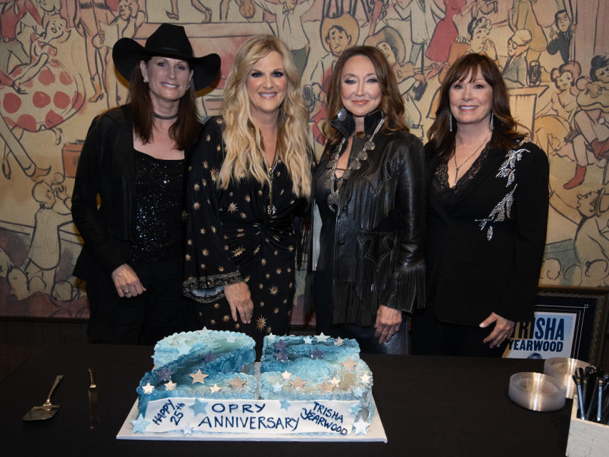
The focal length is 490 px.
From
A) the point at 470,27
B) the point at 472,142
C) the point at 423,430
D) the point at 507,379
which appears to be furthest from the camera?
the point at 470,27

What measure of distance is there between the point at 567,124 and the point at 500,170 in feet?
4.41

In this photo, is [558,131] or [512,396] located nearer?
[512,396]

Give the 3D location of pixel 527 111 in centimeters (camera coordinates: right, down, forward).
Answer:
(136, -71, 298)

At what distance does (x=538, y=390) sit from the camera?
4.53ft

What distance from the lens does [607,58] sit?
2891mm

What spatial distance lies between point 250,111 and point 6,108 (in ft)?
5.57

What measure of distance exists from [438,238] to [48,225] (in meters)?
2.41

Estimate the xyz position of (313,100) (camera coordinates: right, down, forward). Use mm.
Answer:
(52, -773, 2984)

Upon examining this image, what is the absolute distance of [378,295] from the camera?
205 cm

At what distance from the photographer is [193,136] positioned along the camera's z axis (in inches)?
91.4

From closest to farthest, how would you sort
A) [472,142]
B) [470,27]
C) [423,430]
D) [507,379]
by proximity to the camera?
1. [423,430]
2. [507,379]
3. [472,142]
4. [470,27]

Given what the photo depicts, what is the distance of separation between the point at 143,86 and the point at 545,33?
229 centimetres

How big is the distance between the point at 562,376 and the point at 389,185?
3.06 ft

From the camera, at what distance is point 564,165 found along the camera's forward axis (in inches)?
120

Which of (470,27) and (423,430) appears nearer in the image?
(423,430)

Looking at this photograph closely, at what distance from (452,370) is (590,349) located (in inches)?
85.5

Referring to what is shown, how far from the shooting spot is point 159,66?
91.2 inches

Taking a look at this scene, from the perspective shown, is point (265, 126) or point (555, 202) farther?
point (555, 202)

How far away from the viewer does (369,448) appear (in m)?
1.16

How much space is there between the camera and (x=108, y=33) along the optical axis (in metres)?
2.89

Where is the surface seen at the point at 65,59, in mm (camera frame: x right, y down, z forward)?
(-1395, -986, 2928)

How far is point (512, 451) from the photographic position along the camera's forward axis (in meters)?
1.17
